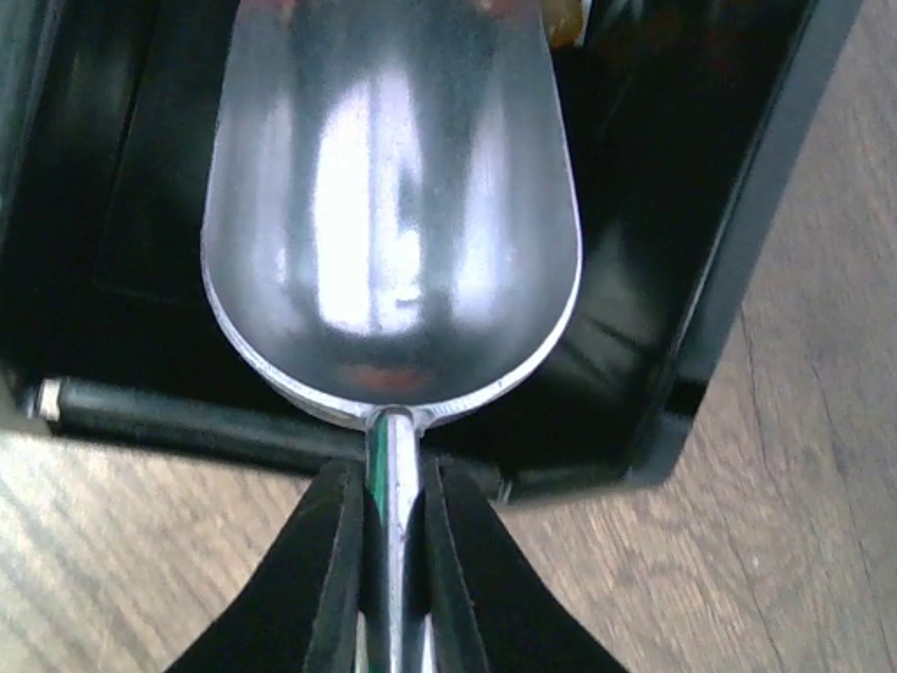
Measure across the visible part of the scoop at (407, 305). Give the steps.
Real span: about 5.7 cm
Edge pixels: (213, 305), (571, 305)
Span in the image = 571 - 213 = 358 px
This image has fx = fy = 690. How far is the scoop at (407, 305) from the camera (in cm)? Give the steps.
Distance from the camera = focal length * real span / span in the image = 690 * 5.7 / 358 = 11.0 cm
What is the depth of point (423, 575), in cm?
8.2
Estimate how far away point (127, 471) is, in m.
0.182
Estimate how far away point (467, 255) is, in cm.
11.8
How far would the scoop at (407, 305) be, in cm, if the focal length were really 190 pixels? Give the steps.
Distance from the camera = focal length * real span / span in the image = 190 * 5.7 / 358 = 3.0 cm
